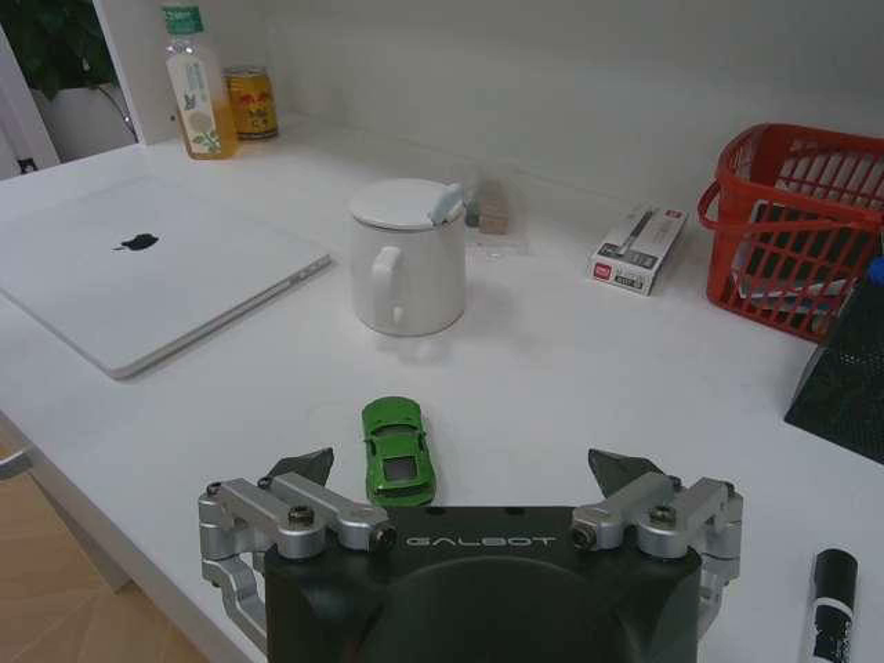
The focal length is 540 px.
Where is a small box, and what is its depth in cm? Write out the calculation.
Position in the image: (640, 249)
Opposite edges: (611, 232), (664, 258)
Span in pixels = sqrt((664 - 611)**2 + (258 - 232)**2) = 59 px
Physical span ~ 5.7 cm
Distance from the camera = focal length * physical span / span in pixels = 540 * 5.7 / 59 = 52.2 cm
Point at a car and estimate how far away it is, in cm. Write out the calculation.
Position in the image: (399, 449)
Opposite edges: (366, 454), (428, 449)
Span in pixels = sqrt((428 - 366)**2 + (454 - 449)**2) = 62 px
Physical span ~ 3.6 cm
Distance from the camera = focal length * physical span / span in pixels = 540 * 3.6 / 62 = 31.4 cm
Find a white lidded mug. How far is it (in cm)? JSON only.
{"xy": [405, 254], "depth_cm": 37.6}
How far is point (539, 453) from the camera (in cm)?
33.4
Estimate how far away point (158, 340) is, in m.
0.398
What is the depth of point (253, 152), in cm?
72.8
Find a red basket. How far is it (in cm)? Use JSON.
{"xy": [794, 221], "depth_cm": 36.5}
